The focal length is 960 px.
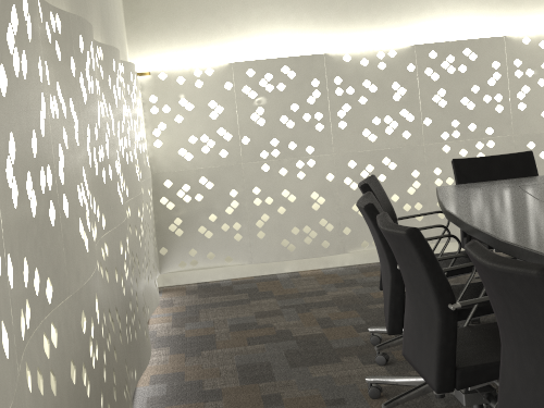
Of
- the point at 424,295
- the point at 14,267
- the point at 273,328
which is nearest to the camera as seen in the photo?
the point at 14,267

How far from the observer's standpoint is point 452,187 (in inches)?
173

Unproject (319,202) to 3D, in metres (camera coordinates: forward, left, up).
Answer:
(6.40, -0.31, 0.01)

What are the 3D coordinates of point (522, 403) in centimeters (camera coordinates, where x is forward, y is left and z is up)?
(212, -54, -43)

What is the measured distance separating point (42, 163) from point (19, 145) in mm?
252

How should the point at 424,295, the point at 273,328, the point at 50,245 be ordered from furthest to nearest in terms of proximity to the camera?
the point at 273,328, the point at 424,295, the point at 50,245

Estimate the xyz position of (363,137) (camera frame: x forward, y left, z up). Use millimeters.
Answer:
(6223, -593, 430)

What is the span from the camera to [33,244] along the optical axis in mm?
1709

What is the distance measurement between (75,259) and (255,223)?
13.6 ft

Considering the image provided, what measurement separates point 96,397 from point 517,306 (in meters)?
0.98

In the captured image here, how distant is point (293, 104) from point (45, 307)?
4622mm

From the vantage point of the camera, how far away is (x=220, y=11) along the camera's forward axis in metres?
6.22

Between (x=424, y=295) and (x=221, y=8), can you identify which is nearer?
(x=424, y=295)

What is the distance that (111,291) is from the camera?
301cm

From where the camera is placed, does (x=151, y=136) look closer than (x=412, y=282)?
No

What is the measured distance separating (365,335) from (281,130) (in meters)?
2.02

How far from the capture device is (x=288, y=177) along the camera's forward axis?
20.5 ft

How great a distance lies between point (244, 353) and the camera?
14.6ft

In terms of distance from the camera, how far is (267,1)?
6244 millimetres

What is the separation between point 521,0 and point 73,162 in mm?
4814

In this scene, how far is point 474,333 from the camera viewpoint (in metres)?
2.86

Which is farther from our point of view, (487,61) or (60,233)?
(487,61)

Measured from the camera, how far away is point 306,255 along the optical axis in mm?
6258
